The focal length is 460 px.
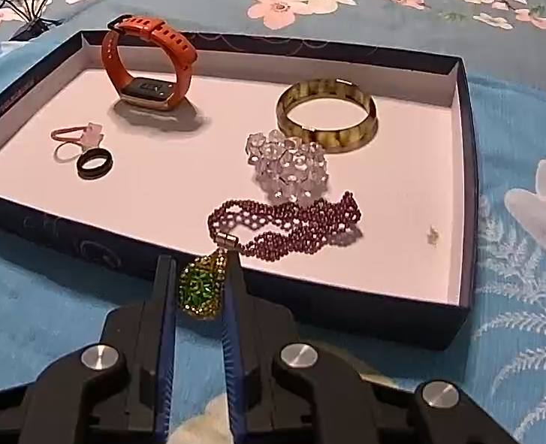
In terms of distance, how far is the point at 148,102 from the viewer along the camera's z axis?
293 millimetres

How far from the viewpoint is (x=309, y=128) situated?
0.26 metres

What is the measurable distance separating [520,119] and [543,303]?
0.14 metres

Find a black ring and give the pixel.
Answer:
(95, 164)

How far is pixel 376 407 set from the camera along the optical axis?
2.98 inches

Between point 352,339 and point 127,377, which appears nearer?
point 127,377

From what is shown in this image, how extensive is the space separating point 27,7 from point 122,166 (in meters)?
0.74

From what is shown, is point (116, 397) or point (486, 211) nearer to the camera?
point (116, 397)

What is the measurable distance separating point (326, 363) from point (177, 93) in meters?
0.24

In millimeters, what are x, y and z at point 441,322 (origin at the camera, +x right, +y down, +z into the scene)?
(63, 38, 161)

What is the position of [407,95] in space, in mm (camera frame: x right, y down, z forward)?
(91, -81, 289)

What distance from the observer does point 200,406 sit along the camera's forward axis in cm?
16.5

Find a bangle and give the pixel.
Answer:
(327, 114)

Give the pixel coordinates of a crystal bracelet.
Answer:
[286,167]

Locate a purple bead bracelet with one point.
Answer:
[286,225]

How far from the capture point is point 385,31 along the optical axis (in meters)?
0.49

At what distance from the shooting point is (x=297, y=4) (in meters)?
0.53

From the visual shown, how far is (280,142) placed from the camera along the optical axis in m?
0.25

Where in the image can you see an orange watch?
[147,73]

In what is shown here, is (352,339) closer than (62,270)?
Yes

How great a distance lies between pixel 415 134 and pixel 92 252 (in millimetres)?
194

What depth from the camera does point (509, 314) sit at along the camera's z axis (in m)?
0.18
